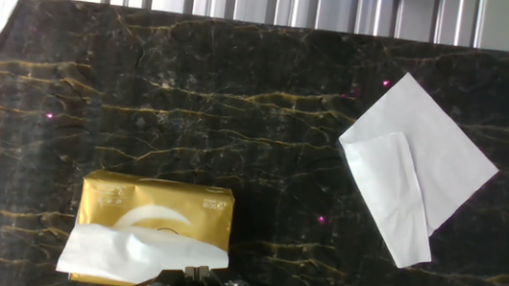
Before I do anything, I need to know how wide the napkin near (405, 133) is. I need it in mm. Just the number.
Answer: 129
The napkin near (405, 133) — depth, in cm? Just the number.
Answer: 42.4
